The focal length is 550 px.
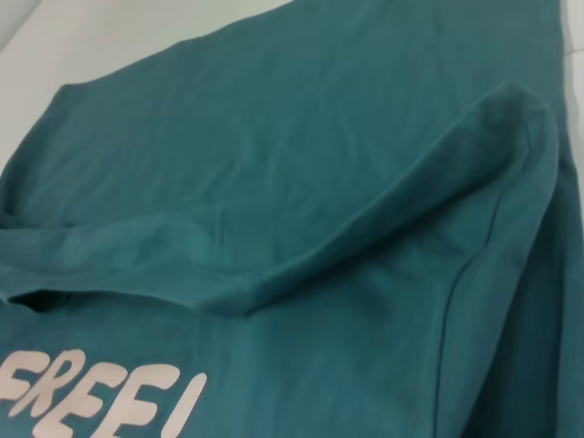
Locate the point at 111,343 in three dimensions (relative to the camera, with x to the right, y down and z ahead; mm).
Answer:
(-114, 75, 343)

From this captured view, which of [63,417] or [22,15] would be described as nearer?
[63,417]

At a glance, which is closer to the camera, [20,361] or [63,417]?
[63,417]

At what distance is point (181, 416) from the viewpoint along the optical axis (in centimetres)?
28.2

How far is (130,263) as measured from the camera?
0.39 m

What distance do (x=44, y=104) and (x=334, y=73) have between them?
1.467ft

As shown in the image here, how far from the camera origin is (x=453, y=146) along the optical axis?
0.28m

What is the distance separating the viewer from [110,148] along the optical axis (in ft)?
1.73

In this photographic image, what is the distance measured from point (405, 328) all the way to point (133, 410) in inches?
6.05

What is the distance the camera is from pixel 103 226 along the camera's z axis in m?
0.44

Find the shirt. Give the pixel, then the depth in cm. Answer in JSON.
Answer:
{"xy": [275, 182], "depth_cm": 37.1}

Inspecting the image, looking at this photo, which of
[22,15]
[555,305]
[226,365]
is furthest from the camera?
[22,15]

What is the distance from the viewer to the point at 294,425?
249mm

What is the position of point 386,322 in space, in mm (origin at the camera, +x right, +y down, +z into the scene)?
(42, 48, 260)

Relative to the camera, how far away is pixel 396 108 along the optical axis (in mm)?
362

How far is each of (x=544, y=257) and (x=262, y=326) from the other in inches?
5.56

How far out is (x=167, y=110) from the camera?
52.0 centimetres

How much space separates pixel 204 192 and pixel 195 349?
0.442 ft
